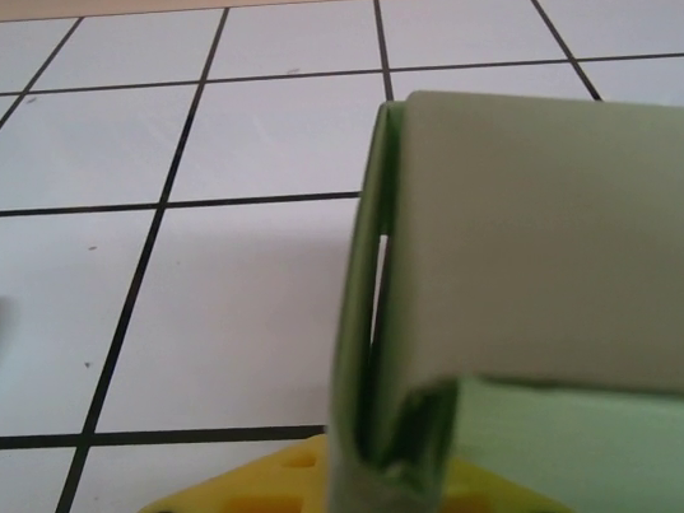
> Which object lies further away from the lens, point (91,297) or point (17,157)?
point (17,157)
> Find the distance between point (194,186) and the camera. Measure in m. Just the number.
0.217
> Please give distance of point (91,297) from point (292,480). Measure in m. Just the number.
0.135
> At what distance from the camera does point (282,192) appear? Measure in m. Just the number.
0.210
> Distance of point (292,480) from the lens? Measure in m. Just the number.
0.072
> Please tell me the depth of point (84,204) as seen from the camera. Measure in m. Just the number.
0.213
